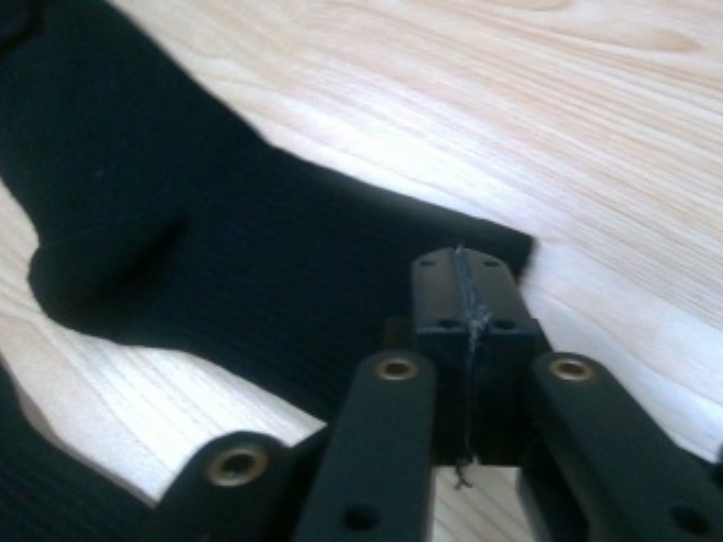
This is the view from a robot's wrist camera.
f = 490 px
- viewer distance to the spot at pixel column 80, row 502: 141 mm
- distance from camera to the spot at pixel column 190, row 48: 218 mm
- camera depth of the spot at pixel column 91, row 509: 139 mm
- farther target (the spot at pixel column 559, row 425, the spot at pixel column 536, row 301): The spot at pixel column 536, row 301
